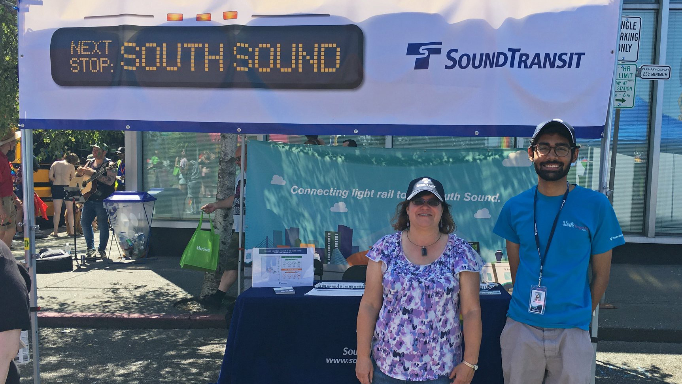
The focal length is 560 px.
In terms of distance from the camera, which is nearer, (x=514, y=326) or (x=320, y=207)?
(x=514, y=326)

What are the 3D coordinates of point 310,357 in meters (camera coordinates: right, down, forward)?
(-0.21, 1.17, 3.97)

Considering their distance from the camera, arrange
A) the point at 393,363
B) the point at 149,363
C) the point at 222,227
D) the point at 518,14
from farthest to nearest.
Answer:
1. the point at 222,227
2. the point at 149,363
3. the point at 518,14
4. the point at 393,363

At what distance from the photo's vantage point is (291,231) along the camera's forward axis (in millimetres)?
5398

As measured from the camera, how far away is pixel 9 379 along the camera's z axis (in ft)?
8.82

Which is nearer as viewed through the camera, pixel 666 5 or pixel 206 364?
pixel 206 364

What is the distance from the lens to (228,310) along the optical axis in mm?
6242

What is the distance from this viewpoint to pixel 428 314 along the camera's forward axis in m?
2.69

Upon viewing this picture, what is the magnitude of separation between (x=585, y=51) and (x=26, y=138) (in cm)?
402

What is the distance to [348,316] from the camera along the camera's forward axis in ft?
12.9

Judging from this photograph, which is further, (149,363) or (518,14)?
(149,363)

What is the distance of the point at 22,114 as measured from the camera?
13.6 feet

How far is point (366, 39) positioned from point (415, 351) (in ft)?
7.18

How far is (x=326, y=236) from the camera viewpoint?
17.8ft

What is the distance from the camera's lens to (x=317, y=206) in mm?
5402

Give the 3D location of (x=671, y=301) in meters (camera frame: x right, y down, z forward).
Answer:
(4.12, 1.37, 7.01)

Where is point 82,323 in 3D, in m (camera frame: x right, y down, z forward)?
(-2.96, 1.51, 6.45)

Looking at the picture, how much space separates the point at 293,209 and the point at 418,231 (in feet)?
8.78

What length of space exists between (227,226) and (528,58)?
4.13 m

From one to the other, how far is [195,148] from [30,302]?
586 cm

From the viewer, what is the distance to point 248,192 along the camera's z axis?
5363 millimetres

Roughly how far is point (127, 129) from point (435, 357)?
2.77m

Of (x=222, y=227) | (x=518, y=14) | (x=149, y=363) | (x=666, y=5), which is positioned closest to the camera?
(x=518, y=14)
